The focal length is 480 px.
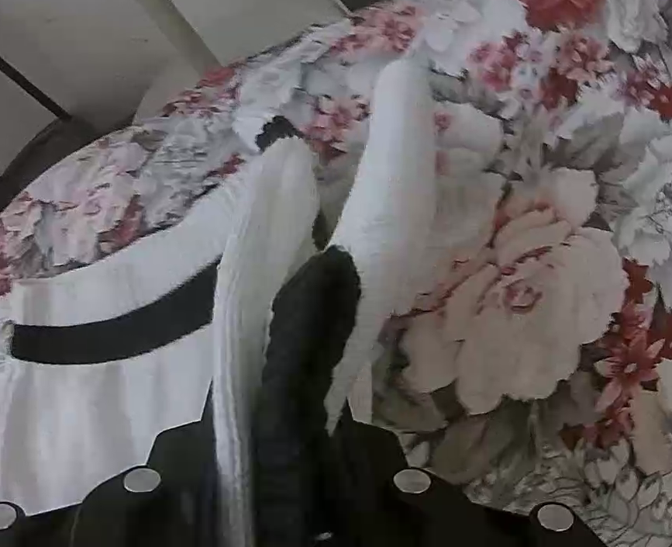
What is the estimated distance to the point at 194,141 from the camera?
0.310m

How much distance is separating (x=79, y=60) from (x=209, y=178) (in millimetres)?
616

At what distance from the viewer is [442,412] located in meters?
0.190

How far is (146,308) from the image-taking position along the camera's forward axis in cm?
25.5

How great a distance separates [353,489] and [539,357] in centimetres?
13.1

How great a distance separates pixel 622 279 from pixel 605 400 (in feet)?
0.164

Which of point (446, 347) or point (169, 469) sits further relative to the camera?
point (446, 347)

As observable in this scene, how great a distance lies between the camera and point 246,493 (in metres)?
0.079

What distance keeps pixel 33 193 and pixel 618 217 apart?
0.451m

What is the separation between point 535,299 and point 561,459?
6.8 cm

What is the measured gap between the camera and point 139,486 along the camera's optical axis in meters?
0.072

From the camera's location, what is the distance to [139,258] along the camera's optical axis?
26.4cm

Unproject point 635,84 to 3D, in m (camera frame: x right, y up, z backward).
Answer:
(0.149, 0.089, -0.184)

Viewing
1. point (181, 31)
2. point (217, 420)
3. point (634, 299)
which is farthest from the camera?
point (181, 31)

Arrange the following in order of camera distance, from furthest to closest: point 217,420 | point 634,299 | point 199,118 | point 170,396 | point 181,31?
point 181,31 → point 199,118 → point 170,396 → point 634,299 → point 217,420

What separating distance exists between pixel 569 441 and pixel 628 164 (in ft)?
0.400

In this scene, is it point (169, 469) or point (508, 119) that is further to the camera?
point (508, 119)

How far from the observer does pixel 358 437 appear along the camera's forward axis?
9.3 centimetres

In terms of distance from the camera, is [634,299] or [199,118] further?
[199,118]

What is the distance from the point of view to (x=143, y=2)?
44.0cm

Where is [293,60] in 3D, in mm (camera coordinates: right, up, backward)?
(-25, 137, -284)

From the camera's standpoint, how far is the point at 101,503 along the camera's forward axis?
0.066 metres

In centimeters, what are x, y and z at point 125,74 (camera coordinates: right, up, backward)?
(-35.9, 35.0, -71.7)
